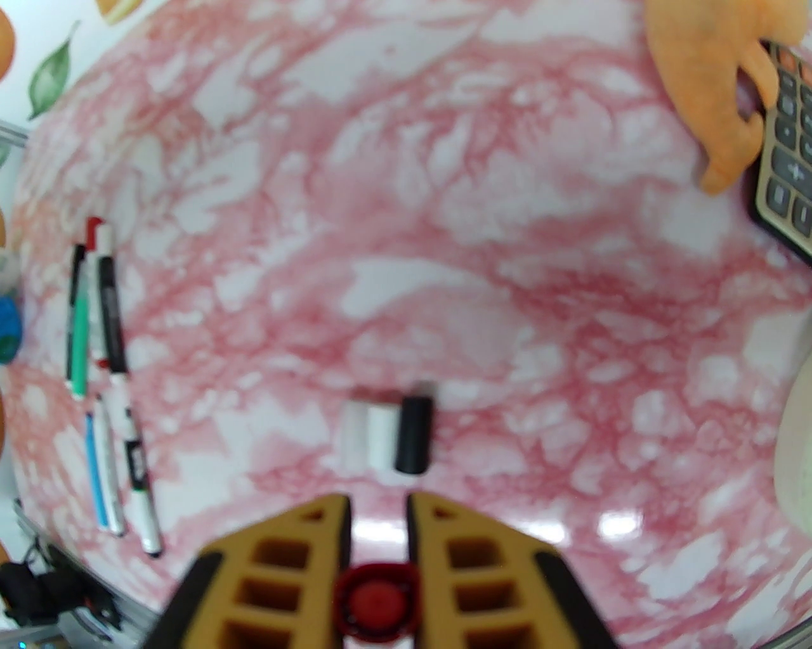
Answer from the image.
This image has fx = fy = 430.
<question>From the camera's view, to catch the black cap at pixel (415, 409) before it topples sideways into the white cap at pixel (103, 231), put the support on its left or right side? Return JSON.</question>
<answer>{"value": "left"}</answer>
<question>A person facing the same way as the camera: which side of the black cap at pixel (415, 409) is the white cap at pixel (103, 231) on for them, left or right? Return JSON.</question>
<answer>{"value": "left"}</answer>
